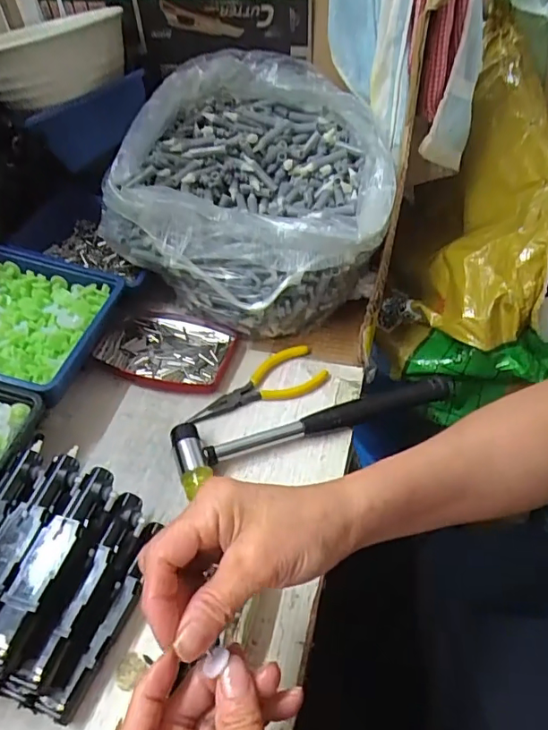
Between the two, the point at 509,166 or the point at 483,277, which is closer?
the point at 483,277

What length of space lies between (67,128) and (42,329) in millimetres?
224

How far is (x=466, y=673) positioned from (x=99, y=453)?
1.018 feet

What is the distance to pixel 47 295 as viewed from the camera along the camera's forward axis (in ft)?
1.60

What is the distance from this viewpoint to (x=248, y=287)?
18.08 inches

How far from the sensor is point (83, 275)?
19.30 inches

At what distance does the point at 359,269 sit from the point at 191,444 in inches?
8.78

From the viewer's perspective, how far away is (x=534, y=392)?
351 mm

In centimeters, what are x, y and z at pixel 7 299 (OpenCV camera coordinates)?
(-24.8, -6.1, 48.6)

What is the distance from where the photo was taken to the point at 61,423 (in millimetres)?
438

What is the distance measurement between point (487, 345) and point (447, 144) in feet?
0.71

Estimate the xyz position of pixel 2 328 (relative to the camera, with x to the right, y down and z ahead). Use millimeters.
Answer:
(-243, -32, 465)

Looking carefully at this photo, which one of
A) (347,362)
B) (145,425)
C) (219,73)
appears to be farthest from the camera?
(219,73)

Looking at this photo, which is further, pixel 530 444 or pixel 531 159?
pixel 531 159

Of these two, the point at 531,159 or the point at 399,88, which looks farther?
the point at 531,159

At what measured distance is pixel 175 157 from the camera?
1.815 feet

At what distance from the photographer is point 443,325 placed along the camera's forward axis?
0.48m

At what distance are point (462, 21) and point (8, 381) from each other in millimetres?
464

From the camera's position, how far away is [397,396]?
438 millimetres

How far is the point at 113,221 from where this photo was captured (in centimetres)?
49.9

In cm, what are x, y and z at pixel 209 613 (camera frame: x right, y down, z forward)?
(-2.9, 11.3, 23.7)

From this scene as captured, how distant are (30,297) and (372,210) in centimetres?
32.1

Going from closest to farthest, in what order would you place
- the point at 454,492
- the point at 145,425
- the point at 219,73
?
the point at 454,492, the point at 145,425, the point at 219,73
